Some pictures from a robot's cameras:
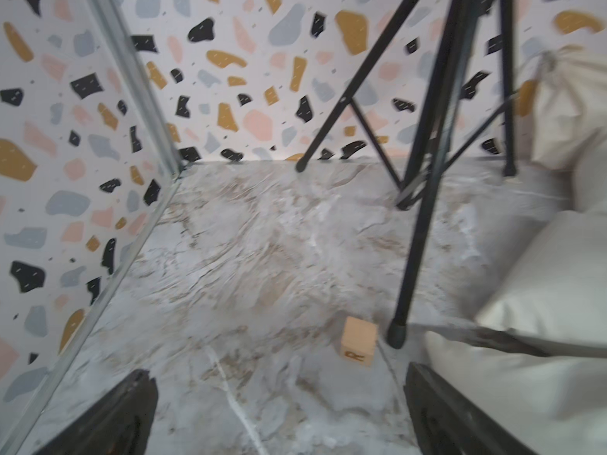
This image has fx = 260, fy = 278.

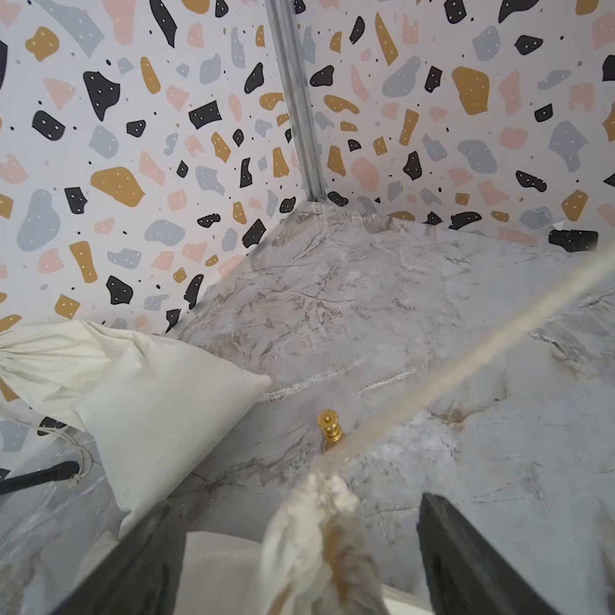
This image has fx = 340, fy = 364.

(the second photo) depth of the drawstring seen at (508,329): 39 cm
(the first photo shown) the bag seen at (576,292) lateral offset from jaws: right 24 cm
